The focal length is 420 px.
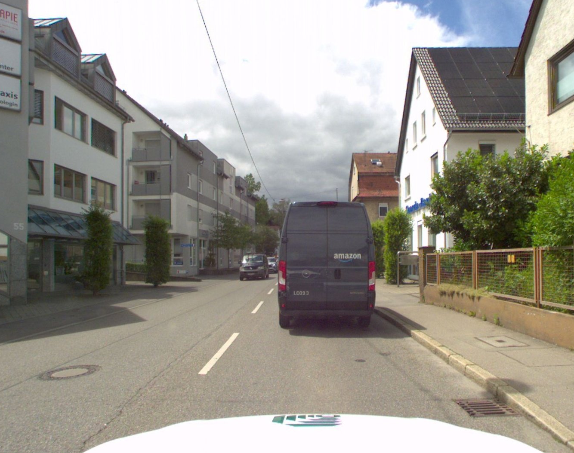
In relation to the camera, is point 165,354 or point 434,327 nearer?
point 165,354

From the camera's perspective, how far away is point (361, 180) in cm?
4675

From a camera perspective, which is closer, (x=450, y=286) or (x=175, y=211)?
(x=450, y=286)

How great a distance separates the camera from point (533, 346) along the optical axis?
6093 millimetres

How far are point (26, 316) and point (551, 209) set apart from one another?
12.6 meters

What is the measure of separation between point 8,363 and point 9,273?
7798 millimetres

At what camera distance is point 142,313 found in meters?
12.4

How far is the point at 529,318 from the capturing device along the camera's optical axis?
6.85 metres

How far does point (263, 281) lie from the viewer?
92.9 ft

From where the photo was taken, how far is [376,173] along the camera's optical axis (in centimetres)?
4694

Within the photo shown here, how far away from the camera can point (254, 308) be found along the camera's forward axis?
41.0 ft

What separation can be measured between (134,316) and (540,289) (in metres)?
9.94

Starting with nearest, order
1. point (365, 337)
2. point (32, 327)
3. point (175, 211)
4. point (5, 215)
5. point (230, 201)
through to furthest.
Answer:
point (365, 337) → point (32, 327) → point (5, 215) → point (175, 211) → point (230, 201)

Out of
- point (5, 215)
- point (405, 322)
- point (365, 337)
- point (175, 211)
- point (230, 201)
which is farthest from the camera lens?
point (230, 201)

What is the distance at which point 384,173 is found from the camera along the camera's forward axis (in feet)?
154

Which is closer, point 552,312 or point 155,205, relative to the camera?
point 552,312

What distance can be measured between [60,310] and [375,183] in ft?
126

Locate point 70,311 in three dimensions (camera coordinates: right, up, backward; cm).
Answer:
(-655, -258, -1276)

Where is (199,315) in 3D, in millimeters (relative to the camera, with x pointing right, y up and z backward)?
(-2343, -2399, -11221)

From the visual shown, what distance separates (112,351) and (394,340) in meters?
4.98

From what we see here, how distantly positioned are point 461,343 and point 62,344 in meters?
7.26

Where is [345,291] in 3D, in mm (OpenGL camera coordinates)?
(1183, -1303, -8250)

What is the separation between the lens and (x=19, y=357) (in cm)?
679
